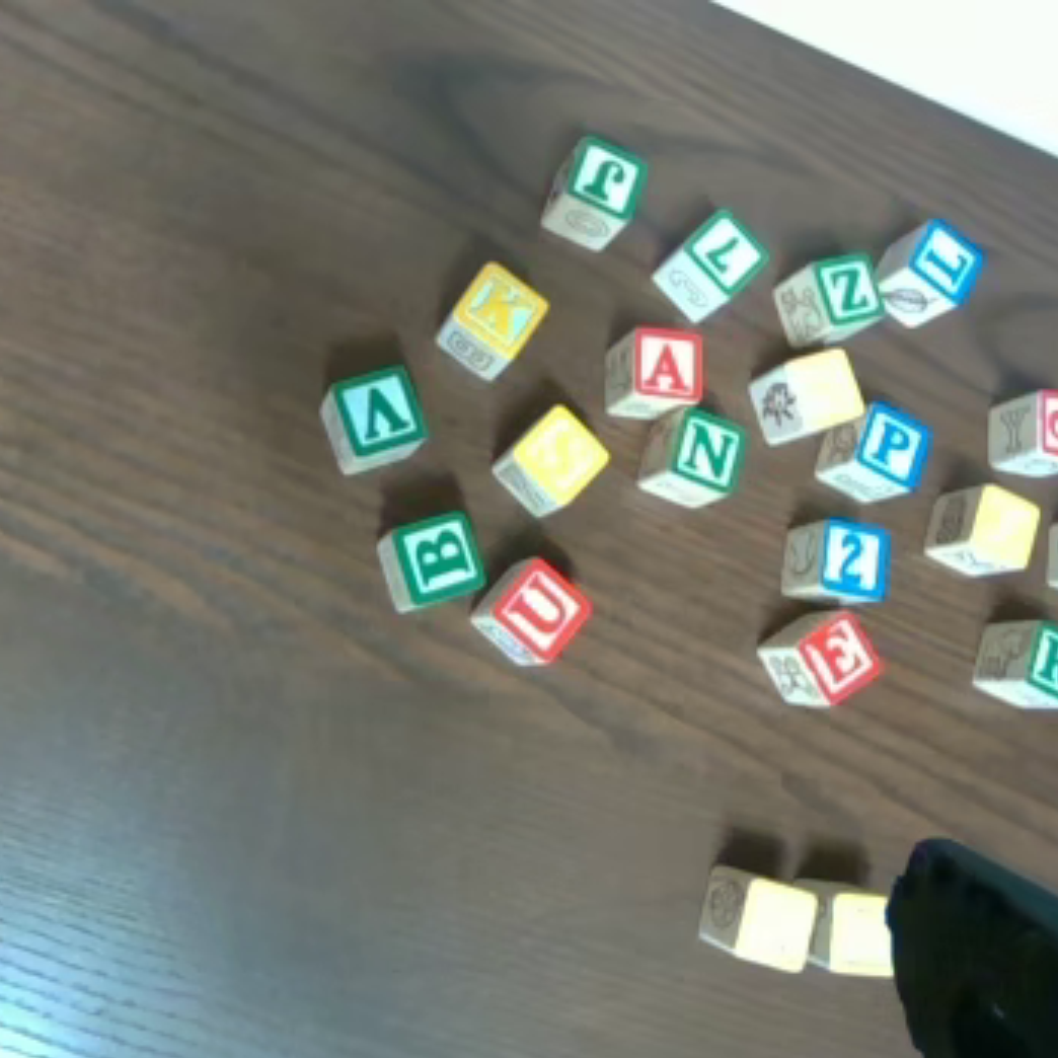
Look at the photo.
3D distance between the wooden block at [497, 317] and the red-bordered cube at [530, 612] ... 5 in.
